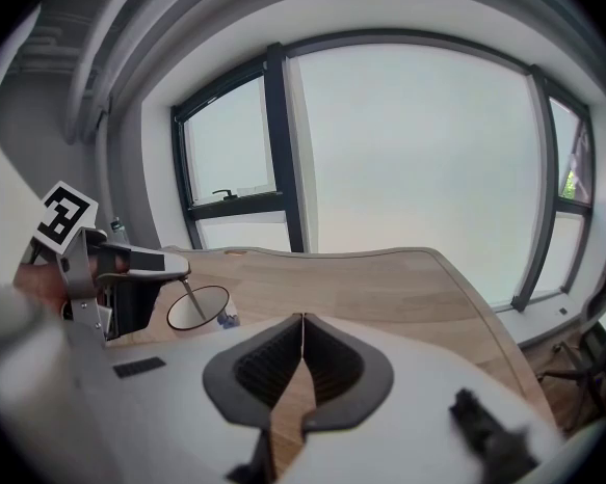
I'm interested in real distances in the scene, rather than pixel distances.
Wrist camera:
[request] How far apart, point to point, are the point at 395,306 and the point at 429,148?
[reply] 78.7 centimetres
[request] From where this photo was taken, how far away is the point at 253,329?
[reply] 8.6 centimetres
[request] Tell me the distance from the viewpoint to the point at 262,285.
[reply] 35.2 centimetres
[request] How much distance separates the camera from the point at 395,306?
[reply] 23.9 centimetres
